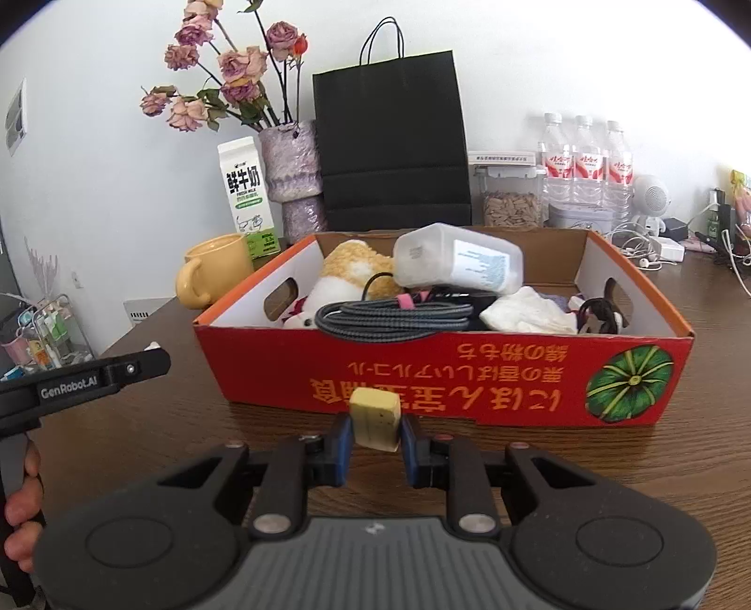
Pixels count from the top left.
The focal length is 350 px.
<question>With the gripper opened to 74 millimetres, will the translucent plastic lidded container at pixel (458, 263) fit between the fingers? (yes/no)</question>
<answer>yes</answer>
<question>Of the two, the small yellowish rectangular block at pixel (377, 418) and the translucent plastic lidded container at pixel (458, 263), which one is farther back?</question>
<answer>the translucent plastic lidded container</answer>
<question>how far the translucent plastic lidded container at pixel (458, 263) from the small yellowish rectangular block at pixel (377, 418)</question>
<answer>approximately 5.1 inches</answer>
